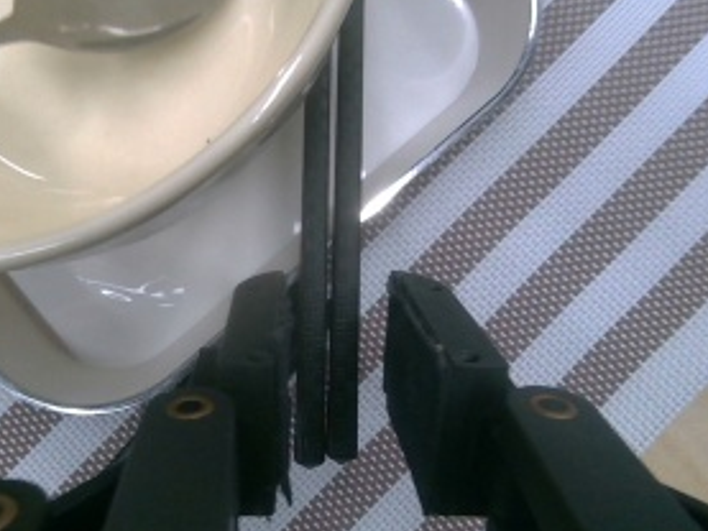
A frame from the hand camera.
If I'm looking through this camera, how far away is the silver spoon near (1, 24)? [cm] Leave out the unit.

9.9

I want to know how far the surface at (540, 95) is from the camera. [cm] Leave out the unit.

14.9

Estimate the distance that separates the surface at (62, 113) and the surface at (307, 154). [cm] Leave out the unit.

6.4

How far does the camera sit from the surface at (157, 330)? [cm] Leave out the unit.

13.1

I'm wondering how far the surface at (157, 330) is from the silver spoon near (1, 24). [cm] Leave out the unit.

7.3

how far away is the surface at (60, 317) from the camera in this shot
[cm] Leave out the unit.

12.7

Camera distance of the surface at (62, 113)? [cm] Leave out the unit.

12.4

